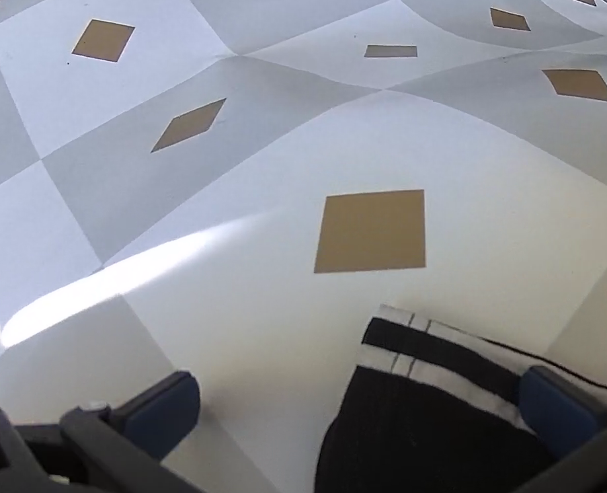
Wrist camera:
> How far apart are the point at (475, 324) and the point at (258, 300) in real space, point to point? Tell me briefly.
Best guess: 8.1 cm.
> Let me know the depth of the point at (511, 67). Tell me briefly.
Somewhere near 29.9 cm.
> what depth is the point at (258, 300) at
Answer in a sentence.
The point at (258, 300) sits about 18.6 cm away.
> Of the point at (434, 133) and the point at (451, 440), which lies nearer to the camera? Answer in a sentence.
The point at (451, 440) is in front.
